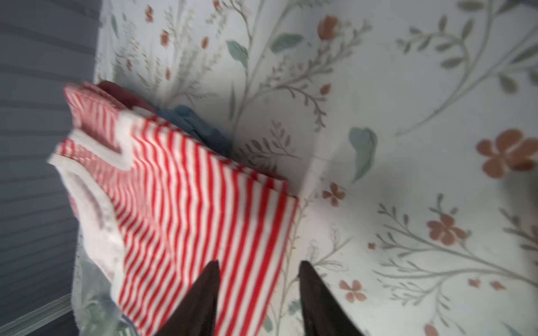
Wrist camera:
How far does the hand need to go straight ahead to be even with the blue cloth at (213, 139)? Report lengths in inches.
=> 3.4 in.
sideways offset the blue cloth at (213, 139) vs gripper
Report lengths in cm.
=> 4.1 cm to the left.
